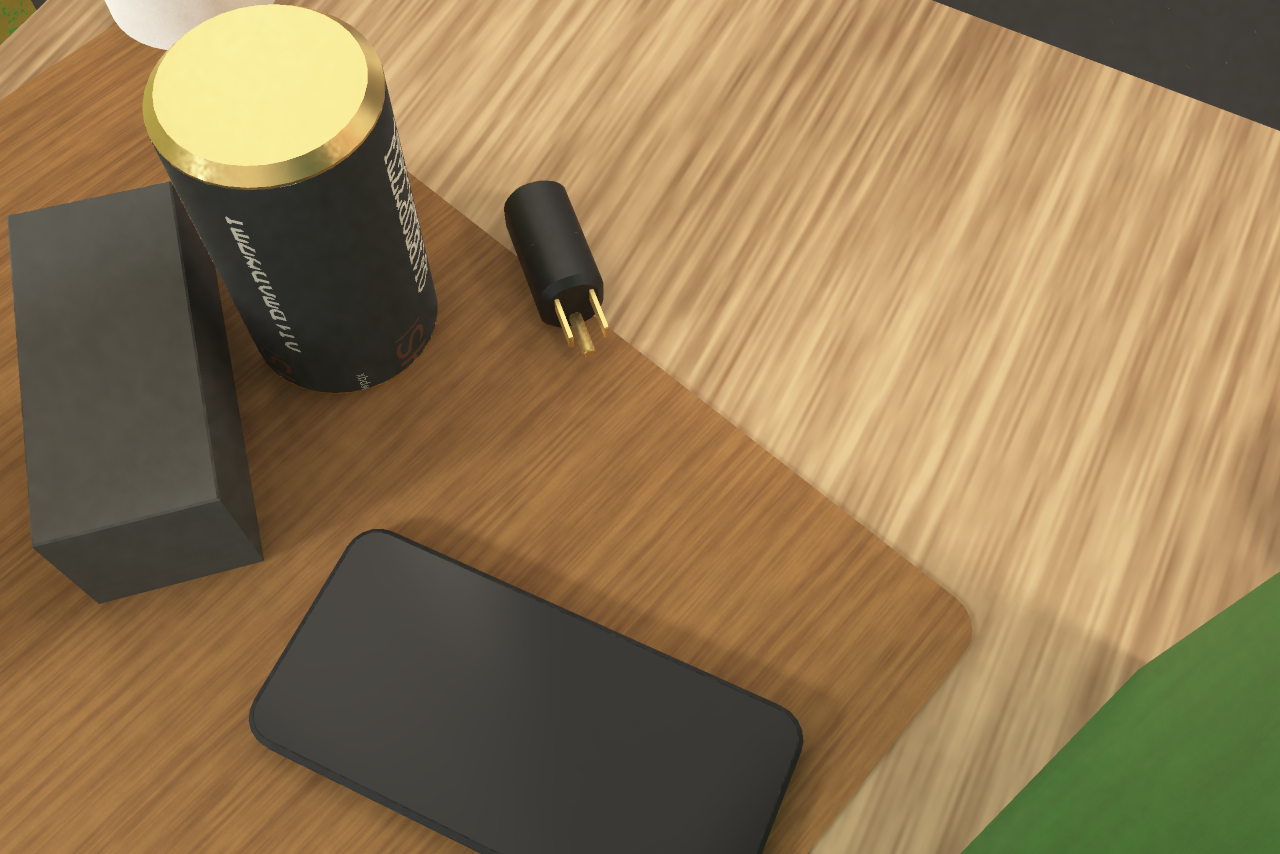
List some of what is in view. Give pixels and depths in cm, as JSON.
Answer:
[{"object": "block", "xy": [128, 396], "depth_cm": 36.2}, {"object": "phone", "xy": [517, 717], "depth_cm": 36.4}]

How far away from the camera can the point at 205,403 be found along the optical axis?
0.363 metres

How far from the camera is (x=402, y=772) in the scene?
356mm

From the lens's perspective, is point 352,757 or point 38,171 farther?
point 38,171

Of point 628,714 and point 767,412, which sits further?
point 767,412

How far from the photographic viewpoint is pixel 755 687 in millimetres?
378

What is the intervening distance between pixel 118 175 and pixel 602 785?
299 millimetres

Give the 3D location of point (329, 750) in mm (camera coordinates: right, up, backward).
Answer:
(-93, -97, -358)

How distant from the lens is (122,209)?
39.3 centimetres

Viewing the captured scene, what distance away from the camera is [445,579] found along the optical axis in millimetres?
383

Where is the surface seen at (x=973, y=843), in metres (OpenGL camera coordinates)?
(0.098, -0.122, -0.351)

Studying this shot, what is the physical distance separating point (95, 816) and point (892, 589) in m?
0.256

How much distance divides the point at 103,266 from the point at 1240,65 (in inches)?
65.40

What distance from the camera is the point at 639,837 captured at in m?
0.349

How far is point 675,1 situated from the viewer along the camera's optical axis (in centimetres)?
51.3

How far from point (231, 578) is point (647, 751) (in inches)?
5.79

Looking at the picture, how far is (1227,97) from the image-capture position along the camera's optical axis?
1611 mm

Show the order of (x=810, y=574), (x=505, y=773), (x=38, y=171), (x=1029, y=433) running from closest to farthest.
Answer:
(x=505, y=773) → (x=810, y=574) → (x=1029, y=433) → (x=38, y=171)
